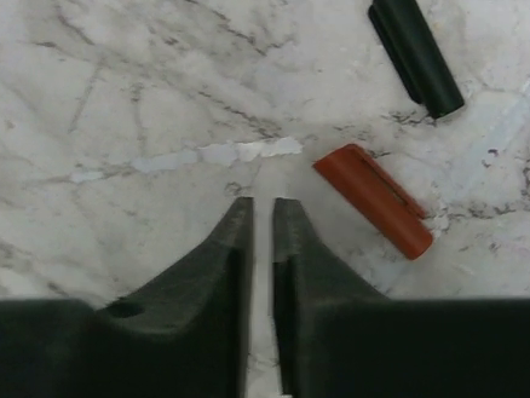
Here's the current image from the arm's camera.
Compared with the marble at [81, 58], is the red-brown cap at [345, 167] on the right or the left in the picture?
right
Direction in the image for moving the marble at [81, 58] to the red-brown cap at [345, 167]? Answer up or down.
down
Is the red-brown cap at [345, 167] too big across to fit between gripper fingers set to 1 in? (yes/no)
no
